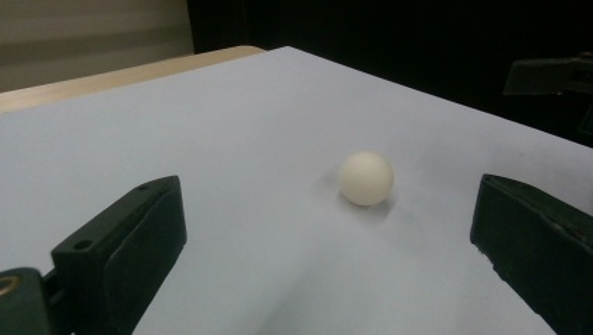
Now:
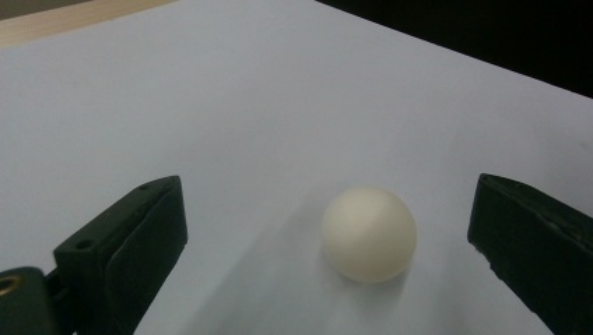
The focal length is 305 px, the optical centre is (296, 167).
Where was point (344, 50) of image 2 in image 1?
[351, 94]
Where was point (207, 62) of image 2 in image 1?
[258, 98]
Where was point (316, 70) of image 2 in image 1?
[332, 105]
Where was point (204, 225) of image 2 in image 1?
[269, 182]
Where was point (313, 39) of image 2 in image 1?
[329, 86]
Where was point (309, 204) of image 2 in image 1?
[332, 175]
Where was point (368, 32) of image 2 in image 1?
[368, 83]
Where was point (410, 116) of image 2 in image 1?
[397, 133]
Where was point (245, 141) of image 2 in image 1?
[288, 142]
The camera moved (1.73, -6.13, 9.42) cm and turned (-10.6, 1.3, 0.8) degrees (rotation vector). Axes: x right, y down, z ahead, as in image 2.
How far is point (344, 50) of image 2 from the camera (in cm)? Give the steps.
Same point in image 1: (351, 94)
Lens distortion: small
Without the rotation = (351, 94) rotated by (10.6, -1.3, -0.8) degrees = (346, 30)
Disparity in y = 30 − 50 = -20 px
Pixels from centre = 30 − 167 = -137 px
Depth = (focal length × move down − pixels from centre × move ahead) / disparity = (305 × (-6.13) − (-137) × 9.42) / (-20) = (-1869.65 − (-1290.54)) / (-20) = -579.11 / (-20) = 29.0 cm
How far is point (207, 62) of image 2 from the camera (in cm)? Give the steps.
Same point in image 1: (258, 98)
Lens distortion: small
Without the rotation = (258, 98) rotated by (10.6, -1.3, -0.8) degrees = (247, 36)
Disparity in x = 247 − 207 = 40 px
Pixels from centre = 247 − 296 = -49 px
Depth = (focal length × move right − pixels from centre × move ahead) / disparity = (305 × 1.73 − (-49) × 9.42) / 40 = (527.65 − (-461.58)) / 40 = 989.23 / 40 = 24.7 cm
